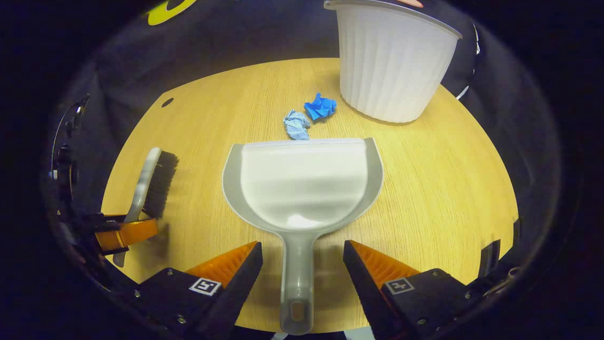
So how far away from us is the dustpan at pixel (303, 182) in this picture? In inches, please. 8.6 in
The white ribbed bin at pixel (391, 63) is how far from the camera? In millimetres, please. 158 mm
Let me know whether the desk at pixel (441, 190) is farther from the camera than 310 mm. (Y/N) N
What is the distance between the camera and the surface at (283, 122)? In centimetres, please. 26.2 cm
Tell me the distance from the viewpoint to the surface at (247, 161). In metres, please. 0.237 m
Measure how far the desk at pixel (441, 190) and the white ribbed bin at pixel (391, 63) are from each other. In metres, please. 0.225 m
